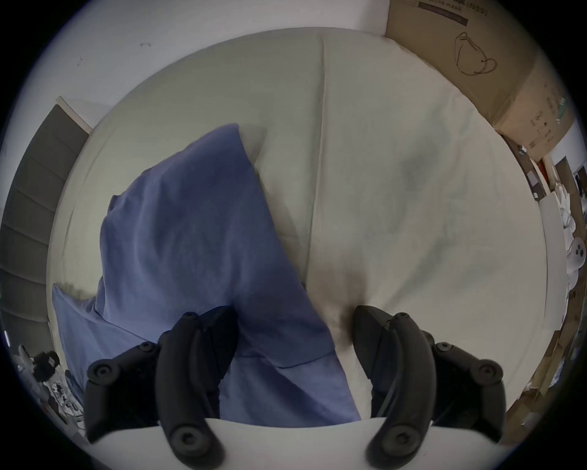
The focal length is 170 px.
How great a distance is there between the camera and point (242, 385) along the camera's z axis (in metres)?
0.084

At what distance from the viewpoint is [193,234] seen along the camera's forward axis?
0.115 metres

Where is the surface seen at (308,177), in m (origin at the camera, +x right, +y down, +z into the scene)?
(0.010, -0.039, 0.113)

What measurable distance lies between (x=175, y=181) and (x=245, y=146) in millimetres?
65

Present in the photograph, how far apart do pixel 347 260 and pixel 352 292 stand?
0.062 ft

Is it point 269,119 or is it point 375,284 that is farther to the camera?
point 269,119

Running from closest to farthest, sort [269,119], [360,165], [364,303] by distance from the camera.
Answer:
[364,303]
[360,165]
[269,119]

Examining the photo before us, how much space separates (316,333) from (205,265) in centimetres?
8.0

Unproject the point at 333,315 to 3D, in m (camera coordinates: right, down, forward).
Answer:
(0.023, 0.046, 0.091)

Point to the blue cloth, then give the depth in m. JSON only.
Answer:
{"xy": [177, 222], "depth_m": 0.117}

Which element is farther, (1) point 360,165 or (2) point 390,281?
(1) point 360,165

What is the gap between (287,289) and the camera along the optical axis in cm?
9.4

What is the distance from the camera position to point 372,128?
0.408ft

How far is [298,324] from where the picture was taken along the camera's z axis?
0.292ft

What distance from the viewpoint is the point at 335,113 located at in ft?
0.429

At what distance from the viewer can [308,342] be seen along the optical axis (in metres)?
0.092

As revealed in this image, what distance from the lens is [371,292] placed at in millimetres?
91

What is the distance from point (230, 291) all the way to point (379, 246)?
0.309 feet
